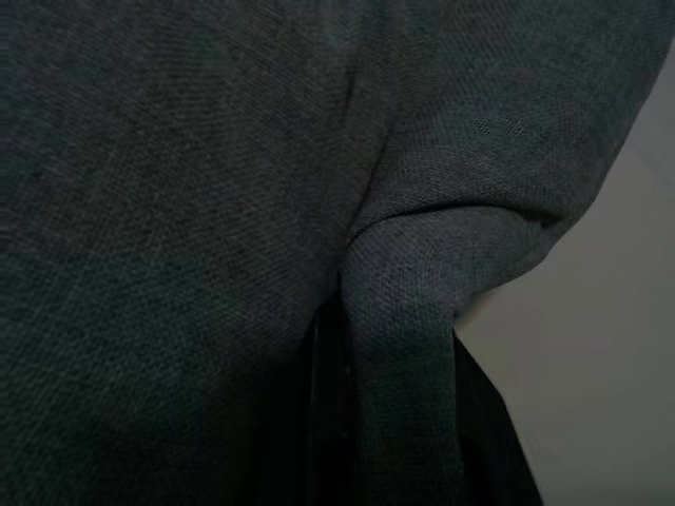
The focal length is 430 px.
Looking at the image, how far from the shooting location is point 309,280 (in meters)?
0.083

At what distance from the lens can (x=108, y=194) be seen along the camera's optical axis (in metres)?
0.062

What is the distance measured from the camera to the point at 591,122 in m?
0.101

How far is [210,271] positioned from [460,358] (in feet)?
0.142

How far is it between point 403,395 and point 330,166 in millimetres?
45

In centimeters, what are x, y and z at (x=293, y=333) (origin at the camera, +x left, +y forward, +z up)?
(0.8, 8.1, -1.6)

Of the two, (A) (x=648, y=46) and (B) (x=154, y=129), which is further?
(A) (x=648, y=46)

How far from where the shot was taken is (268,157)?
0.074m

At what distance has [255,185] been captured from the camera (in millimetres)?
73

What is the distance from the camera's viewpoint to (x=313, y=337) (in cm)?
7.9

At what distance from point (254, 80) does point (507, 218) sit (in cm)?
6.0

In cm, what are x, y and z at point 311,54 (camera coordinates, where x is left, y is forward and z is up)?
(0.4, 7.8, 3.6)

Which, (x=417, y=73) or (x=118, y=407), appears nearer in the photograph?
(x=118, y=407)

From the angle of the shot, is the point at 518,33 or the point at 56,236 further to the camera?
the point at 518,33

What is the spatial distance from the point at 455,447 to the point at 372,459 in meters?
0.013

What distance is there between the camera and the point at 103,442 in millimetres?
62

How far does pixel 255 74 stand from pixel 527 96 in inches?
2.39

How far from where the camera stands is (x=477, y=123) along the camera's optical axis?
93mm

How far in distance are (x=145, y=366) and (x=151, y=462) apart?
15mm

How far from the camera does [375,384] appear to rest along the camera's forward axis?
2.71 inches

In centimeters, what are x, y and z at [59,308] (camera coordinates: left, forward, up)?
(3.9, 6.0, -0.8)
